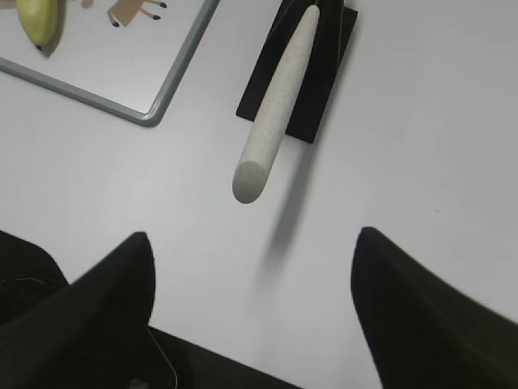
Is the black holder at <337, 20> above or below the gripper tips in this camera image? above
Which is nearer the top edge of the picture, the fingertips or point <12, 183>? point <12, 183>
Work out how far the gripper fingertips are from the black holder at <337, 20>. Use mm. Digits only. 251
